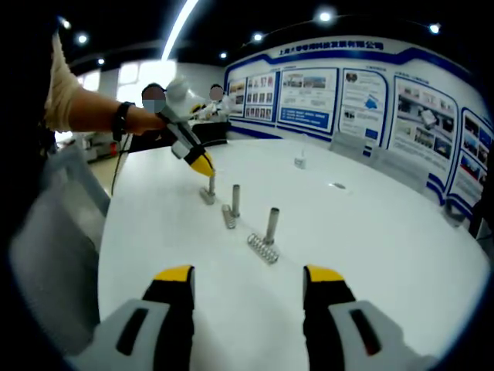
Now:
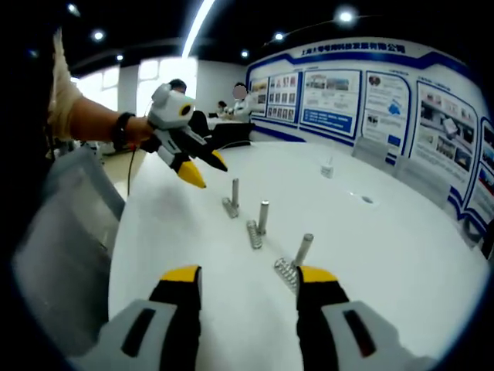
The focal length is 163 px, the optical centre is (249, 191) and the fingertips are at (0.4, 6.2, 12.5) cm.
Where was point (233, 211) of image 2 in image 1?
[209, 199]
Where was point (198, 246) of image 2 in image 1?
[180, 236]
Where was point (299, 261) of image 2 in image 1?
[270, 237]
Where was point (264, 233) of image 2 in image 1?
[238, 215]
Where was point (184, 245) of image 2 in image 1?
[167, 236]
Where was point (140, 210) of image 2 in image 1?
[124, 205]
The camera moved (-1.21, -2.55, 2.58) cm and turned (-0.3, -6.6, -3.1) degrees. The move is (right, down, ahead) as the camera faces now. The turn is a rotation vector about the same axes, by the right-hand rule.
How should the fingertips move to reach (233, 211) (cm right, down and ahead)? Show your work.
Same point in image 1: (209, 199)
Lens distortion: small
With the camera's turn undone = (209, 199) rotated by (0.3, 6.6, 3.1) degrees = (228, 196)
Shift in y = 196 - 211 = -15 px
Pixels from centre = 196 - 191 = 5 px
Depth = (focal length · move down - pixels from centre · move ahead) / shift = (163 · (-2.55) - 5 · 2.58) / (-15) = (-415.65 - 12.9) / (-15) = -428.55 / (-15) = 28.6 cm
Right of the camera = (x - centre x) · depth / focal length = (233 - 249) · 28.6 / 163 = -2.8 cm
Down from the camera = (y - centre y) · depth / focal length = (211 - 191) · 28.6 / 163 = 3.5 cm
From the fingertips = (right, down, depth) - fingertips = (-2.8, 3.5, 28.6) - (0.4, 6.2, 12.5) = (-3.2, -2.7, 16.1) cm
Between the fingers? no
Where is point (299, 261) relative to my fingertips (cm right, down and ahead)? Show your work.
Same point in image 1: (270, 237)
Lens distortion: too large to triangulate
Depth ≈ 18.7 cm
Right of the camera ≈ 6.5 cm
Down from the camera ≈ 9.0 cm
From the fingertips = (right, down, depth) - fingertips = (6.5, 9.0, 18.7) - (0.4, 6.2, 12.5) = (6.1, 2.8, 6.2) cm
Between the fingers? no
